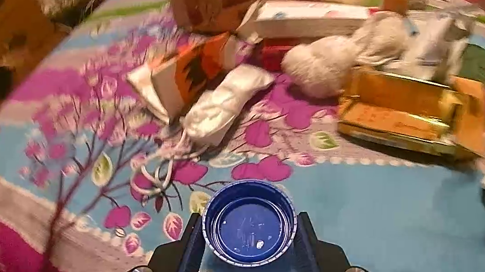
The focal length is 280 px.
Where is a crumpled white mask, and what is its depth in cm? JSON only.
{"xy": [224, 107], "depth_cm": 18.5}
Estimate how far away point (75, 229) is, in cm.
16.0
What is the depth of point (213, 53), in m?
0.209
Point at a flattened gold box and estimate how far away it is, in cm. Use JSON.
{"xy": [406, 111], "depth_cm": 16.3}
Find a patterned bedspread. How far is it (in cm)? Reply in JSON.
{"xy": [388, 217], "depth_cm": 13.3}
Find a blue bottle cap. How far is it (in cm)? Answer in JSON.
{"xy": [250, 225], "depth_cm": 12.2}
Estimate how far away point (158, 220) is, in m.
0.156
